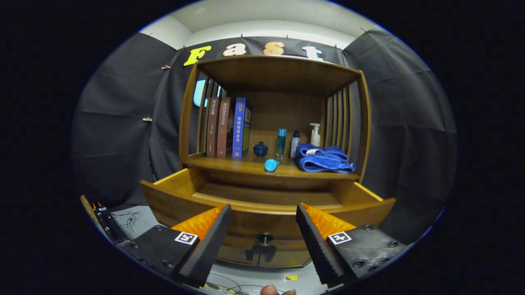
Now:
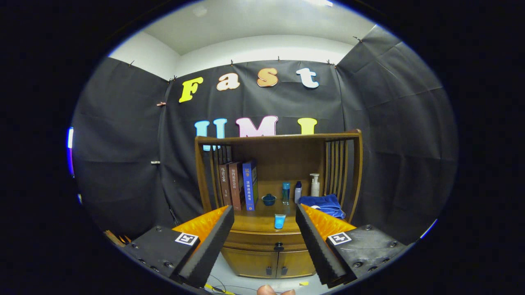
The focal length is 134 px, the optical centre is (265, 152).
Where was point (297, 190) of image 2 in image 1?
[295, 140]
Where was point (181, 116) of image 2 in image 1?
[182, 77]
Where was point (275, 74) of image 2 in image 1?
[281, 47]
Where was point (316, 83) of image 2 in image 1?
[322, 59]
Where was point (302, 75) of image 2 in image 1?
[308, 51]
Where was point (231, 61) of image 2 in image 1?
[241, 35]
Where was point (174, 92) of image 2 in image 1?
[181, 57]
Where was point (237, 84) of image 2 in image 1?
[243, 52]
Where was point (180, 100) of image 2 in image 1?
[185, 63]
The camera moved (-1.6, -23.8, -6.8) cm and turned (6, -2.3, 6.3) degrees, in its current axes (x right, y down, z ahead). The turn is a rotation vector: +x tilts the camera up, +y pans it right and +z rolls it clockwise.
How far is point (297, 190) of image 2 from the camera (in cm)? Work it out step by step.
Same point in image 1: (295, 140)
Lens distortion: too large to triangulate
Depth by eye: about 63.9 cm
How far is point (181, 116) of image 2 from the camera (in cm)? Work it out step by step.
Same point in image 1: (182, 77)
Lens distortion: too large to triangulate
Depth by eye: about 110.2 cm
